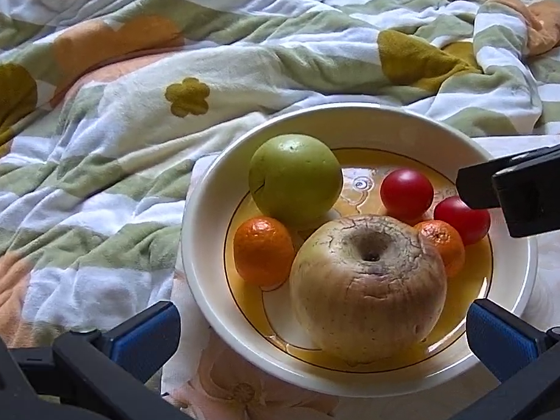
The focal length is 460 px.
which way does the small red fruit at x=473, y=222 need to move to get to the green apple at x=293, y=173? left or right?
left
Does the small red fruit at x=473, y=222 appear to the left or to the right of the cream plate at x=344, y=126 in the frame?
right
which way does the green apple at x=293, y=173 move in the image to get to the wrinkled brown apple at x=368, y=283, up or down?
down
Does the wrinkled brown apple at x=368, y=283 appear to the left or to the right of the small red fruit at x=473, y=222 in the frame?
left
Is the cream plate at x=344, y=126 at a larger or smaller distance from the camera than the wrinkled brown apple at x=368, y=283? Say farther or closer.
farther
